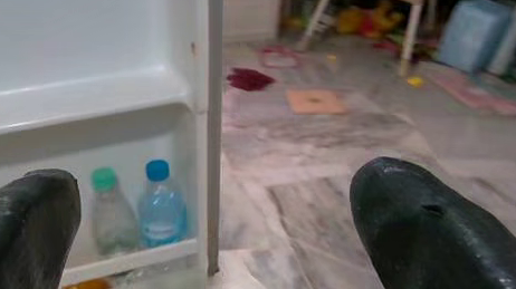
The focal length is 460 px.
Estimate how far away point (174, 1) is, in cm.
50.8
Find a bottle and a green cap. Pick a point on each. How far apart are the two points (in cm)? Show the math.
Bottle: at (115, 228), depth ≈ 59.1 cm
Green cap: at (103, 176), depth ≈ 55.2 cm
Difference in the image plane ≈ 6.8 cm
Depth difference = 59.1 - 55.2 = 3.9 cm
Straight-line distance = sqrt(difference in the image plane^2 + depth difference^2) = sqrt(6.8^2 + 3.9^2) = 7.8 cm
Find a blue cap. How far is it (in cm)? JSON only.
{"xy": [158, 169], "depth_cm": 57.0}
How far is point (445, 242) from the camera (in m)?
0.070
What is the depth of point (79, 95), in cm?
50.8
